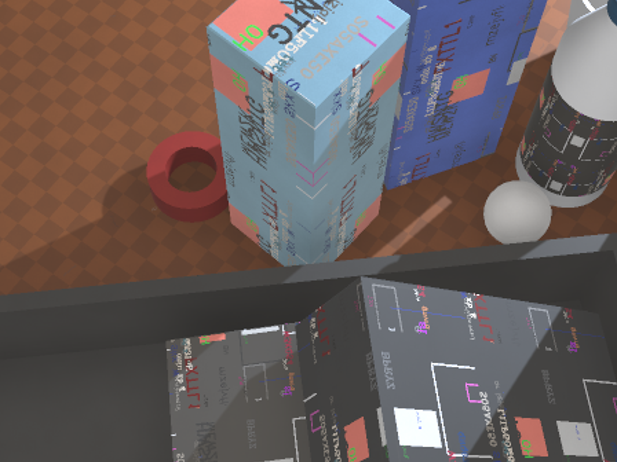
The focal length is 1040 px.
The camera is separated from the ball at pixel (517, 212) by 0.611 meters.
From the camera's viewpoint, the farther of the spot at (311, 334) and the spot at (532, 234) is the spot at (532, 234).
From where the picture was taken, the bottle at pixel (598, 91) is about 0.545 meters away.
The estimated depth of the spot at (46, 435) from the camera is 0.586 meters.
